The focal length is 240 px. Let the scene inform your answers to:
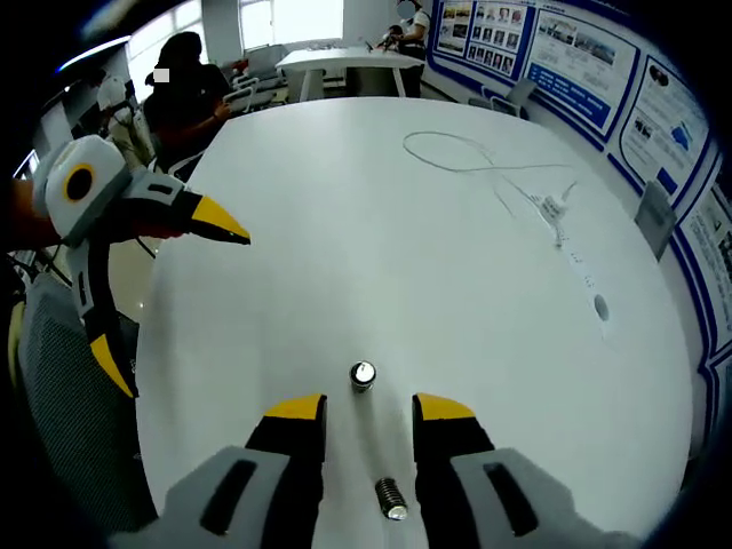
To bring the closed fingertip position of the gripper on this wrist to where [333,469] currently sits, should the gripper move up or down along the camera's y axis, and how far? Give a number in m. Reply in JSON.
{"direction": "down", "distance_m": 0.080}

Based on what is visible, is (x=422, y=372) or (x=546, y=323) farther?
(x=546, y=323)

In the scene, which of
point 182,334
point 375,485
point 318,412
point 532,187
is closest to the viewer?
point 318,412

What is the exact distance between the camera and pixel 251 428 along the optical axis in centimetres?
15.1

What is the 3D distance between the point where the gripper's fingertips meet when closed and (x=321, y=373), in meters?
0.070

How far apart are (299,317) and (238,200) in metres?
0.198

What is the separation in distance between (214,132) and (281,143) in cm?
74.7

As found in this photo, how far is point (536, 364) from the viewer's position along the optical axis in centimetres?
18.8

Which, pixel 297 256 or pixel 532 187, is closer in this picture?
pixel 297 256

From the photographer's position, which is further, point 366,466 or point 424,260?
point 424,260

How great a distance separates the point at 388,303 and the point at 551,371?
188 mm

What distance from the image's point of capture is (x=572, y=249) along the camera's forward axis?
0.274m

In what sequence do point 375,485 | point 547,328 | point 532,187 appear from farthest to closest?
point 532,187 > point 547,328 > point 375,485

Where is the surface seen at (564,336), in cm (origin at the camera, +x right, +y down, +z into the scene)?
(22.0, 6.3, 20.3)

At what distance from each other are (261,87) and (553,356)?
9.271ft

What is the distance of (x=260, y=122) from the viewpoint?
425 millimetres

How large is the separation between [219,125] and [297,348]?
1071 millimetres

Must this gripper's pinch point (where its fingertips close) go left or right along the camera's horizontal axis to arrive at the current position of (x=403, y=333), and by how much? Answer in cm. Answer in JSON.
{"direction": "right", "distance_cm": 2.4}

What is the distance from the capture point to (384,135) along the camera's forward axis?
38.4 cm

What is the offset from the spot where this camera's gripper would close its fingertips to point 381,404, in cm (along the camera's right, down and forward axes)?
(0.5, 3.3, 4.5)

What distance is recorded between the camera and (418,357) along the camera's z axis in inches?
7.53

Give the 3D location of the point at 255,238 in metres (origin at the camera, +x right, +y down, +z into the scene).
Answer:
(-0.128, -0.049, 0.247)

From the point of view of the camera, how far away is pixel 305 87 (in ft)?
4.222

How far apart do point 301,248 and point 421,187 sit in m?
0.182

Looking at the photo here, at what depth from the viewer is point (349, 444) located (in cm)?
15.3

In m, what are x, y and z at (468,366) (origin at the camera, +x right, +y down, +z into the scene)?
(0.085, 0.074, 0.188)

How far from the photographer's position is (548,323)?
21.1 centimetres
